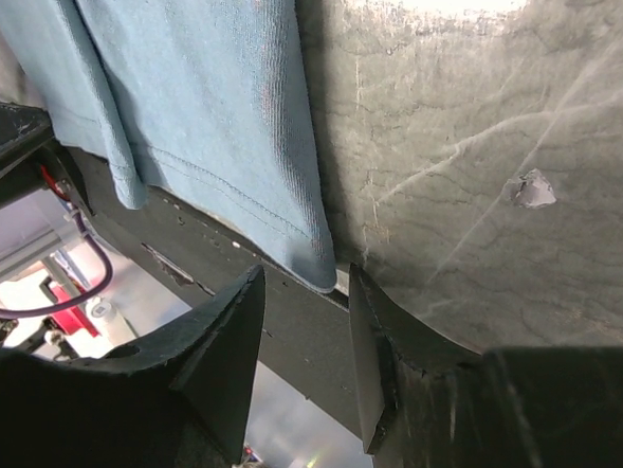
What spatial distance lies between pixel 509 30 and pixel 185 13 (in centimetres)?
9.2

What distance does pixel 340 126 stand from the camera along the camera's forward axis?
0.112m

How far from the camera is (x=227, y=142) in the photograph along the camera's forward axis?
0.144 meters

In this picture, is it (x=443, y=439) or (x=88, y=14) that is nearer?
(x=443, y=439)

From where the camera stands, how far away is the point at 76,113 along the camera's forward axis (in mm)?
234

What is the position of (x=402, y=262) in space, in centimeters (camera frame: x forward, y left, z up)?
(12.8, -2.8, -0.9)

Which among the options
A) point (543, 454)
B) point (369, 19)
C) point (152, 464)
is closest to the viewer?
point (543, 454)

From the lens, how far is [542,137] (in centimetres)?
7.7

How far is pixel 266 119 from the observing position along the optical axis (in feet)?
0.371

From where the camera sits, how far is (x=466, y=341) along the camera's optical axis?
12.9cm

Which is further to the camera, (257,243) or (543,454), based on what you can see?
(257,243)

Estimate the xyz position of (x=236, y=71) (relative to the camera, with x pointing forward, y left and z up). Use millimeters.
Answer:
(117, 21, 46)

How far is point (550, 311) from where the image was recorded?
9.9 centimetres

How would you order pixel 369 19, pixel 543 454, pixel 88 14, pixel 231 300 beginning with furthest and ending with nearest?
pixel 88 14, pixel 231 300, pixel 369 19, pixel 543 454

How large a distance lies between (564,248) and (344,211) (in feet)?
0.211

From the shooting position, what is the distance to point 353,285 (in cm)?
12.9

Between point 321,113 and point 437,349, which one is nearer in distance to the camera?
point 437,349

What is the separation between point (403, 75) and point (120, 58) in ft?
0.407

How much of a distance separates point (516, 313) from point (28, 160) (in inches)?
16.34

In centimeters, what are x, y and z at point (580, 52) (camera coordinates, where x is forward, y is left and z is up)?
(6.5, -4.3, 2.9)

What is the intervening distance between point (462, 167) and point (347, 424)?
200 mm

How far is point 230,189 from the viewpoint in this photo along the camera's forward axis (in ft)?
0.523

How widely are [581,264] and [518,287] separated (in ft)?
0.058
